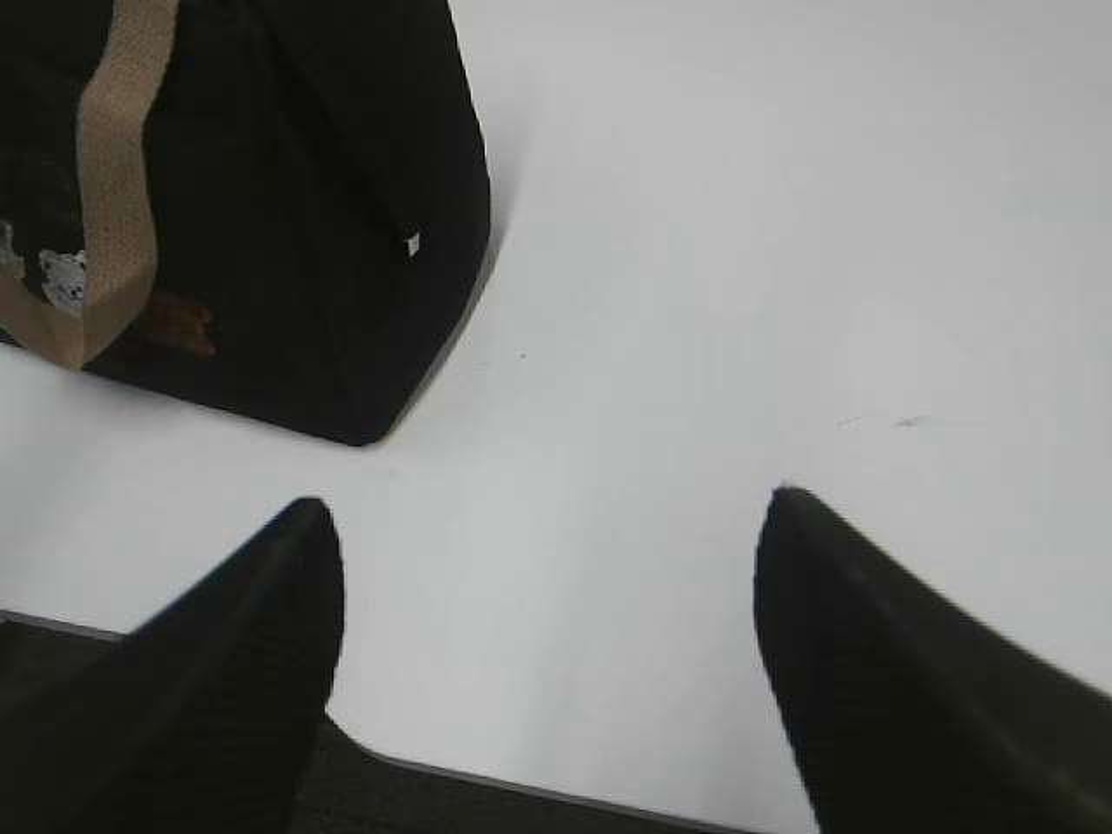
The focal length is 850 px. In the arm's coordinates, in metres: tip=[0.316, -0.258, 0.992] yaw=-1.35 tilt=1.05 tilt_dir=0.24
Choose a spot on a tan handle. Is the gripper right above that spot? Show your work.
Tan handle: at (117, 99)
Where the gripper would land: (568, 825)
Offset right in the picture ≈ -0.139 m
Offset up in the picture ≈ 0.190 m
Picture right, in the arm's axes = (cos(yaw), sin(yaw)) = (cos(-1.35), sin(-1.35)) = (0.219, -0.976)
Picture up, in the arm's axes = (-sin(yaw), cos(yaw)) = (0.976, 0.219)
Move = offset right × picture right + offset up × picture up = -0.139 × (0.219, -0.976) + 0.190 × (0.976, 0.219) = (0.155, 0.177) m
Goal = tip + move = (0.316, -0.258) + (0.155, 0.177) = (0.471, -0.081) m
Length of the move = √(0.155² + 0.177²) = 0.235 m
Lined up (within 0.02 m)? 0.235 ≥ 0.02, so no
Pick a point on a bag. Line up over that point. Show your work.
Bag: at (245, 183)
Where the gripper would land: (568, 825)
Offset right in the picture ≈ -0.107 m
Offset up in the picture ≈ 0.188 m
Picture right, in the arm's axes = (cos(yaw), sin(yaw)) = (cos(-1.35), sin(-1.35)) = (0.219, -0.976)
Picture up, in the arm's axes = (-sin(yaw), cos(yaw)) = (0.976, 0.219)
Move = offset right × picture right + offset up × picture up = -0.107 × (0.219, -0.976) + 0.188 × (0.976, 0.219) = (0.160, 0.146) m
Goal = tip + move = (0.316, -0.258) + (0.160, 0.146) = (0.476, -0.112) m
Length of the move = √(0.160² + 0.146²) = 0.217 m
Lined up to begin with (within 0.02 m)? 0.217 ≥ 0.02, so no
